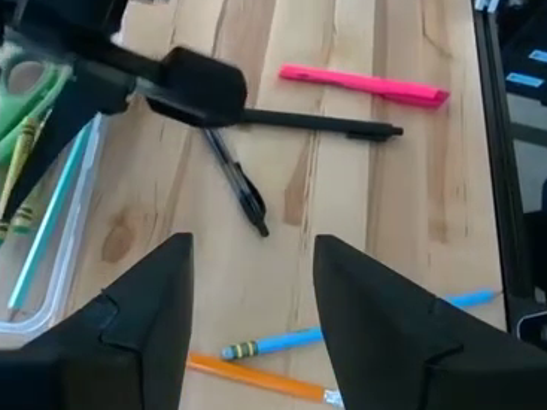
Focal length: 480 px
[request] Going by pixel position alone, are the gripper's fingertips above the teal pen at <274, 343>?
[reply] Yes.
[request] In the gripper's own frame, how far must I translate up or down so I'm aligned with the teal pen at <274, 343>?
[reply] The gripper should go 5.0 inches down.
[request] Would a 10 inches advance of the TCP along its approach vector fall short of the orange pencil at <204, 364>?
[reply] no
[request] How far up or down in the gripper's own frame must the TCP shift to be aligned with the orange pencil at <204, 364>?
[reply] Move 5.2 inches down.
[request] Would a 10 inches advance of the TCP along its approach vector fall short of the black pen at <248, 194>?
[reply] no
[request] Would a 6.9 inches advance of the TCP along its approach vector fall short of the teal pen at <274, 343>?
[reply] no
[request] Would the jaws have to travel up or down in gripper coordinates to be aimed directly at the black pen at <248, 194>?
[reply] Move down.
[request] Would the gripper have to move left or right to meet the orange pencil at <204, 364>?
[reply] left
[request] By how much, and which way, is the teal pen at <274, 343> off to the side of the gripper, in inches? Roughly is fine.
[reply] 1 inch to the right, more or less.
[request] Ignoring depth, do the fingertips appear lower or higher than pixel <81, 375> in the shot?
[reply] In the shot, the fingertips appear higher than pixel <81, 375>.
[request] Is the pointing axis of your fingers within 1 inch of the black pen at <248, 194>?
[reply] no
